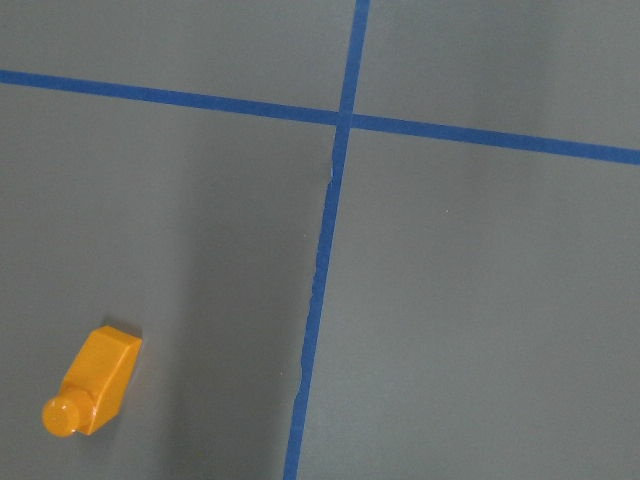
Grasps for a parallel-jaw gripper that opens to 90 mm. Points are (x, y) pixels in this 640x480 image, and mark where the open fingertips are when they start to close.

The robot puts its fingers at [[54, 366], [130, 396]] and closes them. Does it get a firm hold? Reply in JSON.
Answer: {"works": true}

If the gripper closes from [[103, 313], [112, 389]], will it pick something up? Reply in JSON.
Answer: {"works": false, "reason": "finger_hits_object"}

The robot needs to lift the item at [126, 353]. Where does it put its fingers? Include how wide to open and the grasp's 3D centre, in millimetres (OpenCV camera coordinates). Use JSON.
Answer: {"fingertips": [[58, 365], [127, 392]], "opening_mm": 54, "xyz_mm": [-162, 100, 329]}

